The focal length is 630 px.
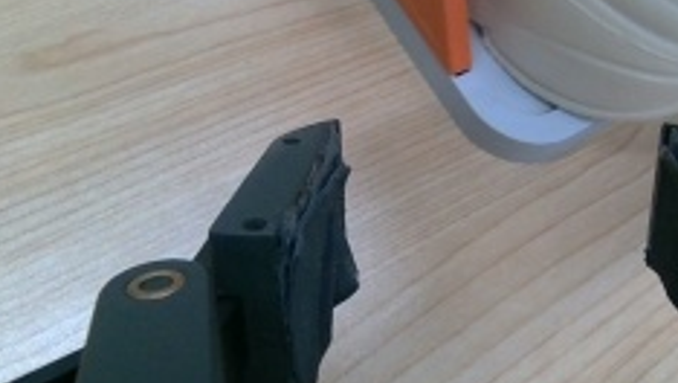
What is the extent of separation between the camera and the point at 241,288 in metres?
0.076

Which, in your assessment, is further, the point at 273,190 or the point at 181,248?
the point at 181,248

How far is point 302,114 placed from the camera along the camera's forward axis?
0.579 feet

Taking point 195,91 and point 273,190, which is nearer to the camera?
point 273,190

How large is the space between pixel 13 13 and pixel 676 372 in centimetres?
20.1

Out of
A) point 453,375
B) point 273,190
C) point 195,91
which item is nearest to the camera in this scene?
point 273,190

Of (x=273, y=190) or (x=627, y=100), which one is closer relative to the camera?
(x=273, y=190)

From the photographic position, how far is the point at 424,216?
16.8 cm

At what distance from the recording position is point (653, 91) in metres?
0.150

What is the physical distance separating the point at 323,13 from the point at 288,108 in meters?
0.034

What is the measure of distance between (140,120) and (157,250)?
0.036 meters

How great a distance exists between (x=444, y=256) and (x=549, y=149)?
43 mm

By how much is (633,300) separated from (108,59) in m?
0.156

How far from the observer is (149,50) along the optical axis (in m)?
0.179

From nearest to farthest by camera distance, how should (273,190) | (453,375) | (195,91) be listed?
1. (273,190)
2. (453,375)
3. (195,91)

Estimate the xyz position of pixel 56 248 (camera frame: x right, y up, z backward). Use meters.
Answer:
(-0.064, -0.013, -0.158)

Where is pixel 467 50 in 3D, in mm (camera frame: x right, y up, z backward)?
(36, 39, -169)

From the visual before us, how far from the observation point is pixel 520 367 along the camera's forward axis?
156 mm

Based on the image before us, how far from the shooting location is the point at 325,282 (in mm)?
93

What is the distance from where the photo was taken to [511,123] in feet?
0.556

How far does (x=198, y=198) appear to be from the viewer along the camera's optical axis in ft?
0.541

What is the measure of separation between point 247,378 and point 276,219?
0.020 metres

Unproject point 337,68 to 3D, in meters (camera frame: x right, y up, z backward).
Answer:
(0.000, 0.036, -0.183)
